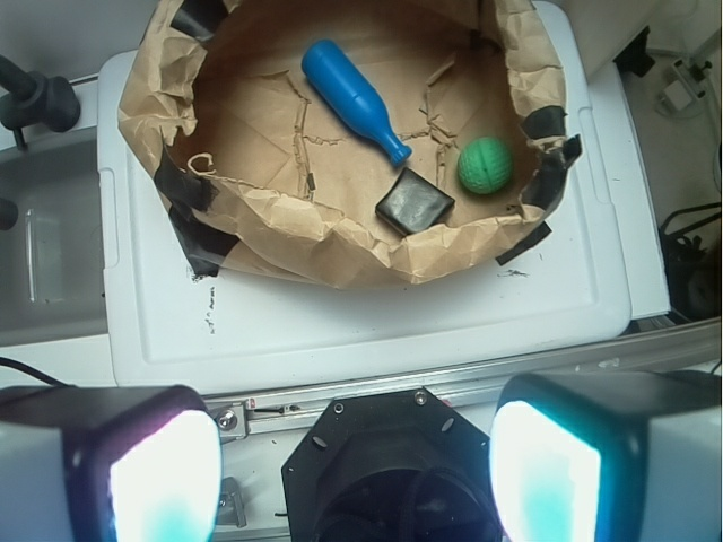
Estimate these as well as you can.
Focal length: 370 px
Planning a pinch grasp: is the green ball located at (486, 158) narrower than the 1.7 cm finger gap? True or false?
false
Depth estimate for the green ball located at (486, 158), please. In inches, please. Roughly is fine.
I'd estimate 10 in.
